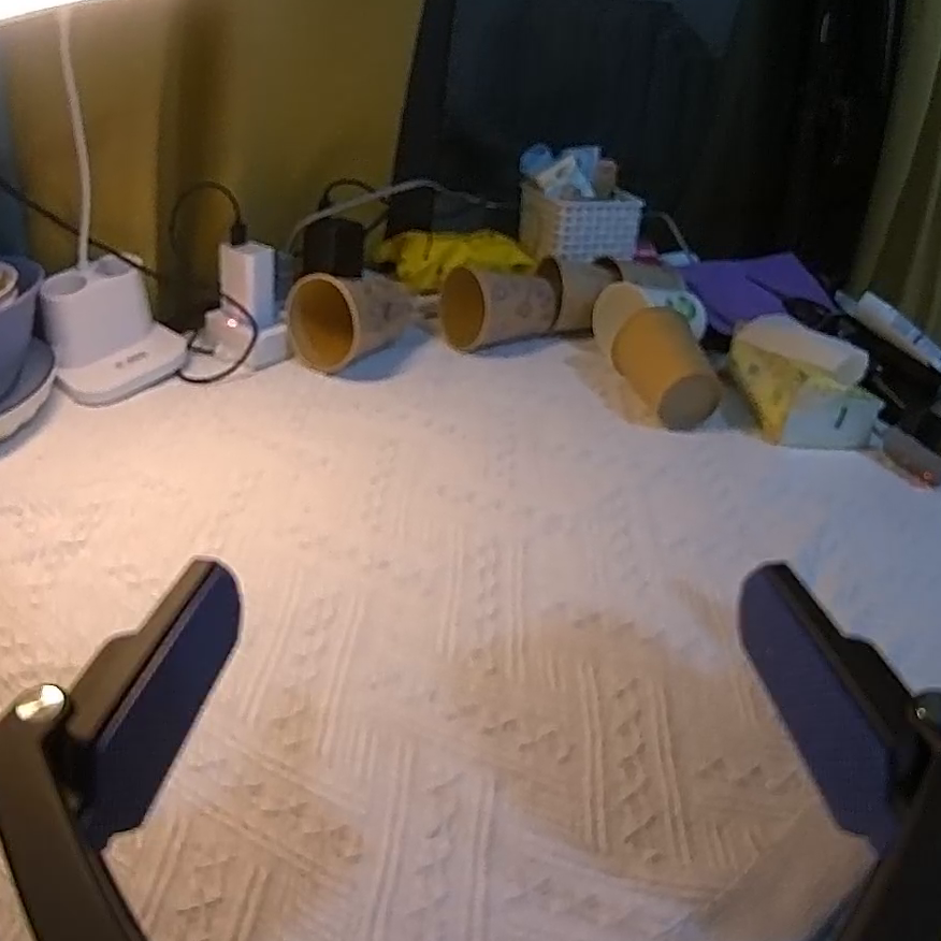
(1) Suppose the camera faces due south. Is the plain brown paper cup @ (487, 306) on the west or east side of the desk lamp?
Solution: west
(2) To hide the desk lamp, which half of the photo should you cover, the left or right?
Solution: left
